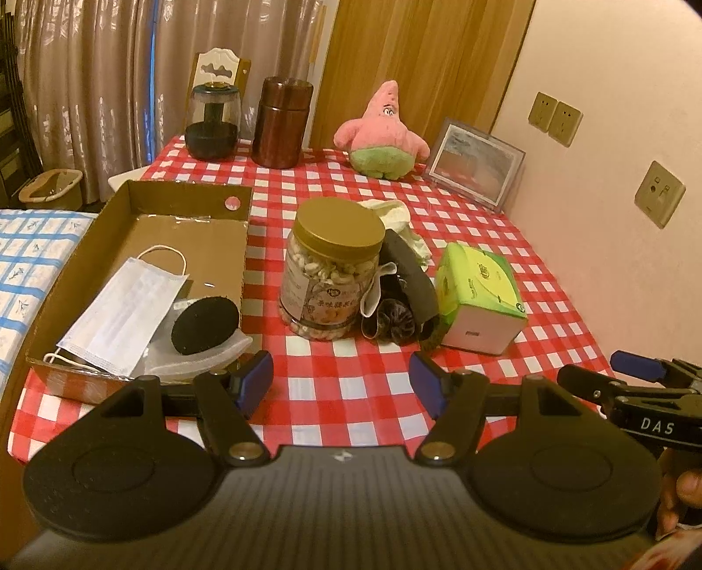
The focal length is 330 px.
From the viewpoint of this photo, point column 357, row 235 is 0.31 meters away.
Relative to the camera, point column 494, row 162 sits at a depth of 0.69 meters.
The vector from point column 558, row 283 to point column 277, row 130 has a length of 0.67 meters.
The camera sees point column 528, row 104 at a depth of 0.65 meters.
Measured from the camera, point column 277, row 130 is 0.62 meters away.
